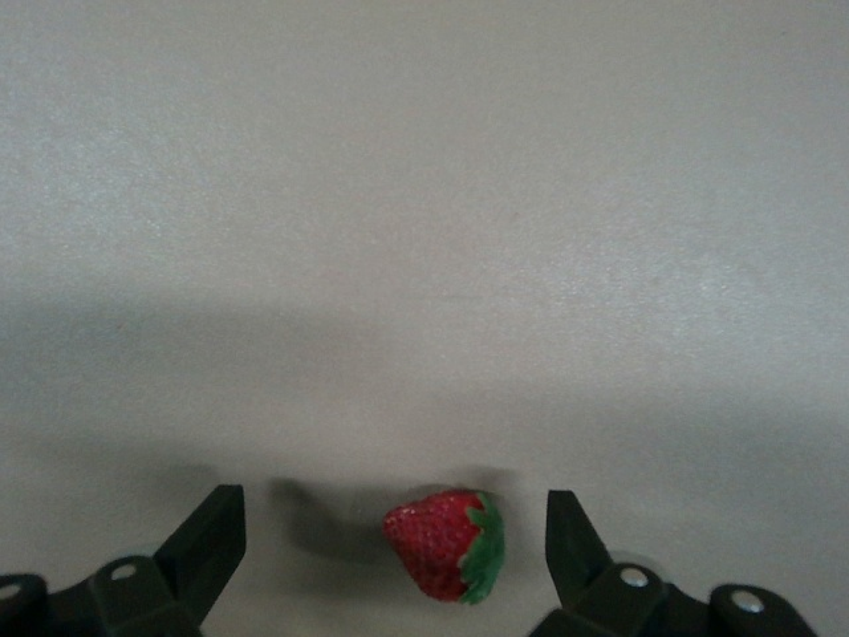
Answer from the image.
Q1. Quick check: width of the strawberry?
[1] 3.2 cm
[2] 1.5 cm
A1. [1] 3.2 cm

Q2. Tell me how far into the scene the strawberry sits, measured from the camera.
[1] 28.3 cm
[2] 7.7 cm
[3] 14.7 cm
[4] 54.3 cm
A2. [3] 14.7 cm

